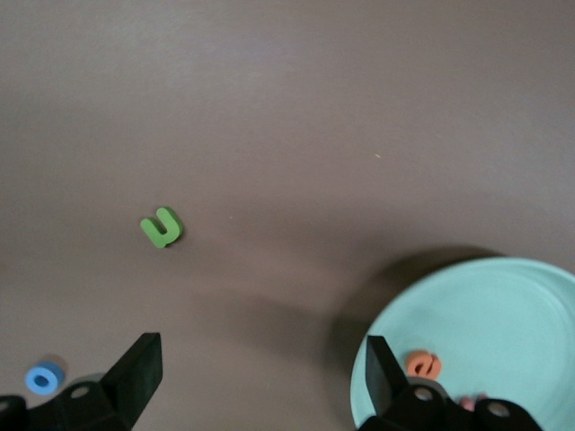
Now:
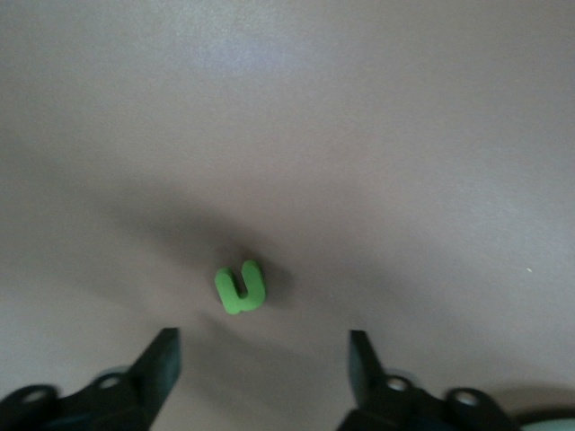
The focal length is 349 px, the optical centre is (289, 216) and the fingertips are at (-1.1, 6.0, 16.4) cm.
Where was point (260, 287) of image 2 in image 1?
[174, 224]
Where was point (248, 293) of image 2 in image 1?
[167, 229]
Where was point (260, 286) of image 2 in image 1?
[174, 223]
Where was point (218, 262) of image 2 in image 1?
[141, 214]
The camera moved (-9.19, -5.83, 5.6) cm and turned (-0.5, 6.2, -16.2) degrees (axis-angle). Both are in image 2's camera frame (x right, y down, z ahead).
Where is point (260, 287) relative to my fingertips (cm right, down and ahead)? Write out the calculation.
Match in image 1: (174, 224)
Lens distortion: small
With the camera's turn undone = (174, 224) rotated by (0.5, -6.2, 16.2) degrees = (134, 182)
Shift in x = 134 - 260 = -126 px
Pixels from centre = 134 - 289 = -155 px
Depth = (focal length * move right - pixels from centre * move ahead) / shift = (349 * (-9.19) - (-155) * 5.6) / (-126) = (-3207.31 - (-868)) / (-126) = -2339.31 / (-126) = 18.6 cm
Right of the camera = (x - centre x) * depth / focal length = (260 - 289) * 18.6 / 349 = -1.5 cm
Down from the camera = (y - centre y) * depth / focal length = (287 - 216) * 18.6 / 349 = 3.8 cm
From the fingertips = (right, down, depth) - fingertips = (-1.5, 3.8, 18.6) - (-1.1, 6.0, 16.4) = (-0.4, -2.2, 2.2) cm
Between the fingers? no
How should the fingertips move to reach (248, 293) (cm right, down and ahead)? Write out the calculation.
Match in image 1: (167, 229)
Lens distortion: small
With the camera's turn undone = (167, 229) rotated by (0.5, -6.2, 16.2) degrees = (125, 185)
Shift in x = 125 - 248 = -123 px
Pixels from centre = 125 - 289 = -164 px
Depth = (focal length * move right - pixels from centre * move ahead) / shift = (349 * (-9.19) - (-164) * 5.6) / (-123) = (-3207.31 - (-918.4)) / (-123) = -2288.91 / (-123) = 18.6 cm
Right of the camera = (x - centre x) * depth / focal length = (248 - 289) * 18.6 / 349 = -2.2 cm
Down from the camera = (y - centre y) * depth / focal length = (293 - 216) * 18.6 / 349 = 4.1 cm
From the fingertips = (right, down, depth) - fingertips = (-2.2, 4.1, 18.6) - (-1.1, 6.0, 16.4) = (-1.1, -1.9, 2.2) cm
Between the fingers? no
